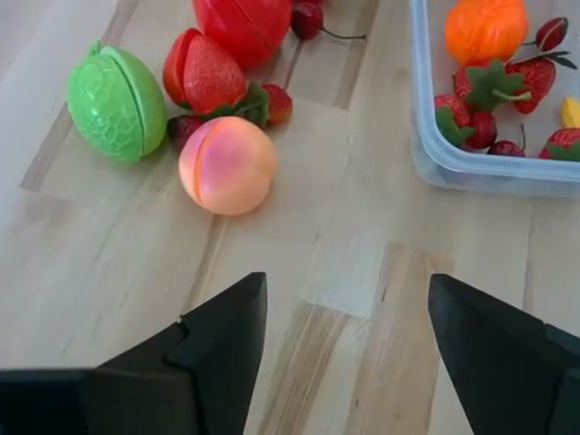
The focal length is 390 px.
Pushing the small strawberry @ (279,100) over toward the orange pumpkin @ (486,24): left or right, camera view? Right.
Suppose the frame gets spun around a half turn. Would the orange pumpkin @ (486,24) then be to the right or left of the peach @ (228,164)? Left.
